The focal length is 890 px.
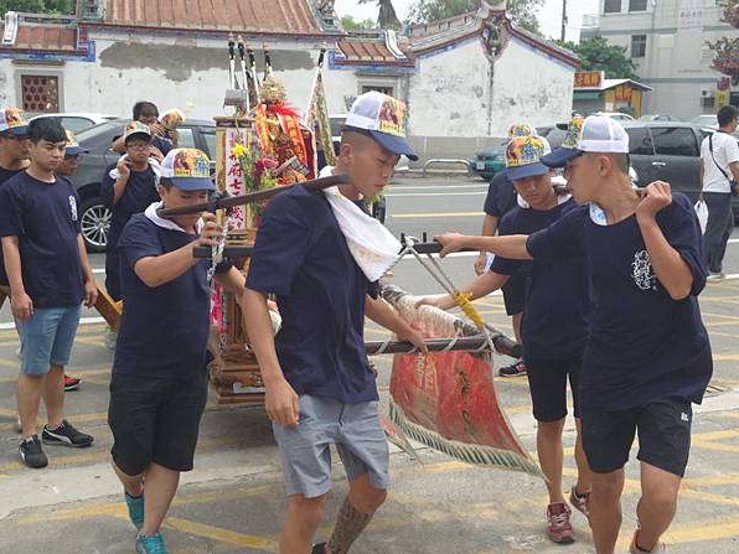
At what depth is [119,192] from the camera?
633 cm

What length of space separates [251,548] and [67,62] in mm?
20731

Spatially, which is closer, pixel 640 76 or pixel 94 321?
pixel 94 321

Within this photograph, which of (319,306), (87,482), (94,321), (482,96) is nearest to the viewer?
(319,306)

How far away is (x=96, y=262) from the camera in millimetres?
10680

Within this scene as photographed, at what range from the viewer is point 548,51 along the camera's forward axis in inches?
1076

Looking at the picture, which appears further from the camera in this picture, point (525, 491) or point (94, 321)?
point (94, 321)

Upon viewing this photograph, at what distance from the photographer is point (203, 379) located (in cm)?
380

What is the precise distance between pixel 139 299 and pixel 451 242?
134cm

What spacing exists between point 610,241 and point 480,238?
33.4 inches

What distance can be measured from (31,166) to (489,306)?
5.31 m

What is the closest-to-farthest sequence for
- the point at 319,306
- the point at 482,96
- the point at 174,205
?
the point at 319,306 → the point at 174,205 → the point at 482,96

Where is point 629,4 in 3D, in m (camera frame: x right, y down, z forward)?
(15.26, -16.03, 52.24)

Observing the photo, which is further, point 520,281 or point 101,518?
point 520,281

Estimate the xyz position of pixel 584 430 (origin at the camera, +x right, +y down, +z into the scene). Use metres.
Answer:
(0.84, 0.60, 3.46)

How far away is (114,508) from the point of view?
14.1 feet

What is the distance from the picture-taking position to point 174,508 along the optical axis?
433 cm

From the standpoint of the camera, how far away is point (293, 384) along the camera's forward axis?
9.95 ft

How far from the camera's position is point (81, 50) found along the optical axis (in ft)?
73.3

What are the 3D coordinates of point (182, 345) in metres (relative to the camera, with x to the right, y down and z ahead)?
(-0.76, 0.28, 3.64)

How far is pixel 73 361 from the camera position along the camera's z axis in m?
6.81

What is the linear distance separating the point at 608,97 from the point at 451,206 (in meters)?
23.8

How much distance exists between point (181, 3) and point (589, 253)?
22.4 meters
